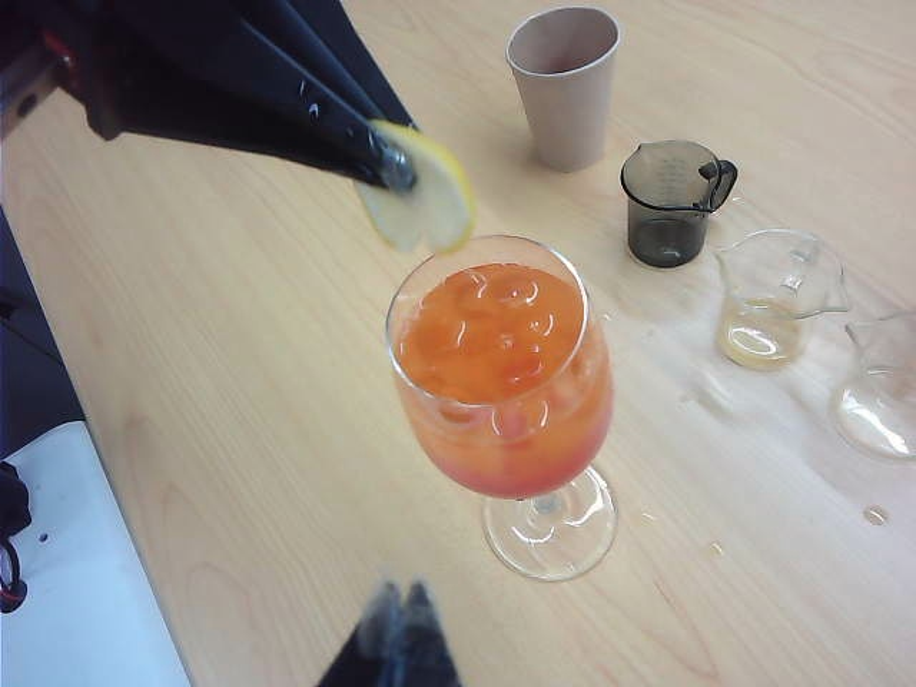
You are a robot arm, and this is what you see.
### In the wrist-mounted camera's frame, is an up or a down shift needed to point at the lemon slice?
Up, in the camera frame.

